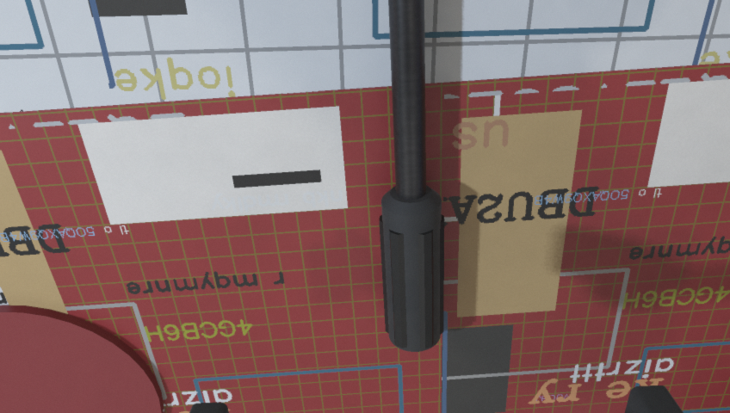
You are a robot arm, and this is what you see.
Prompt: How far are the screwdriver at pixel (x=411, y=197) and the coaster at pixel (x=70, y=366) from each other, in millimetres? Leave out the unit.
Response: 155

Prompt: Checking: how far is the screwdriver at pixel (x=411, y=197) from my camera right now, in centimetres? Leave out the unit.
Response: 19.2

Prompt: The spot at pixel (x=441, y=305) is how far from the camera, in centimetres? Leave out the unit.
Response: 21.7

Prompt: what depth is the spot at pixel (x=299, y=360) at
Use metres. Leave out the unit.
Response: 0.248

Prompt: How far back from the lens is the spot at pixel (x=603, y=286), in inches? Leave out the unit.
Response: 9.2

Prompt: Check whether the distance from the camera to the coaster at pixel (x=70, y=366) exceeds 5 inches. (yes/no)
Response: yes

